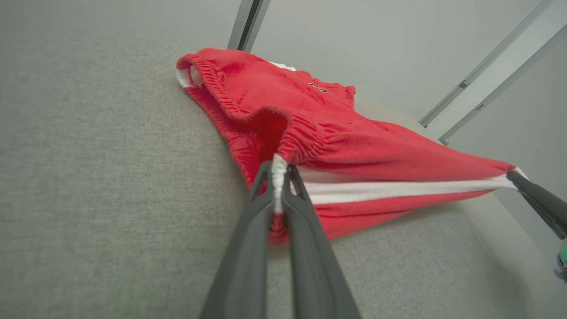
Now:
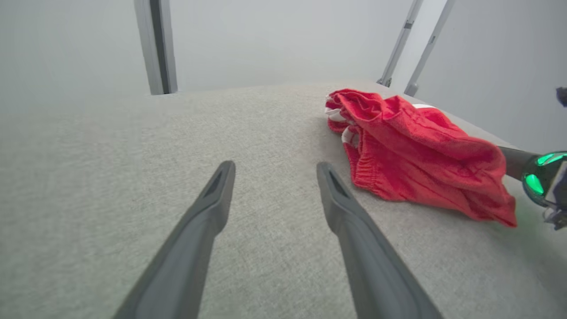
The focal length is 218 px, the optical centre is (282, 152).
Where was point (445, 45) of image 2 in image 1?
[489, 116]
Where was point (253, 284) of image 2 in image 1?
hidden
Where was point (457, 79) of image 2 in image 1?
[487, 150]
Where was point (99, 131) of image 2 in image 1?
hidden
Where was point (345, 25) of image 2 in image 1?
[409, 62]
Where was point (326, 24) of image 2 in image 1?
[394, 54]
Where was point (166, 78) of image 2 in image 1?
[243, 44]
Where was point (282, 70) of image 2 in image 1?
[339, 78]
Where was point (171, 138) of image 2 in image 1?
hidden
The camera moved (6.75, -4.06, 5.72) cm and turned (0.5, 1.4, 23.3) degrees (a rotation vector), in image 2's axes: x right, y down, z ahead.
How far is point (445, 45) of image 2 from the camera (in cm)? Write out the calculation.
Same point in image 1: (489, 116)
Lens distortion: too large to triangulate
Estimated depth ≈ 83.7 cm
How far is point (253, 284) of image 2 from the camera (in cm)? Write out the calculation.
Same point in image 1: hidden, so can't triangulate
Estimated depth ≈ 12.2 cm
